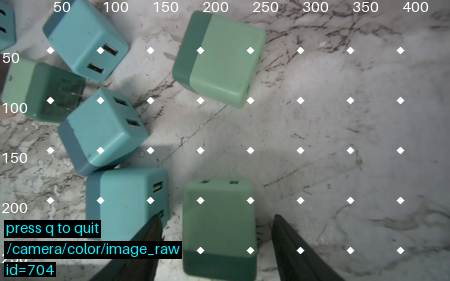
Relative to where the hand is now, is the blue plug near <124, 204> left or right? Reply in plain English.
The answer is left.

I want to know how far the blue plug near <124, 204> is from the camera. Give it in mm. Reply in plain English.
I'd estimate 95 mm.

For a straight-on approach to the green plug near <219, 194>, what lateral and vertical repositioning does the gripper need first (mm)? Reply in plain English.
Move 2 mm to the right and 24 mm up.

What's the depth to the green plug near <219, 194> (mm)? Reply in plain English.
Around 83 mm.

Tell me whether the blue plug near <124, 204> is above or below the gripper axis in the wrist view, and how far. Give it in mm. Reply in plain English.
9 mm up in the wrist view.

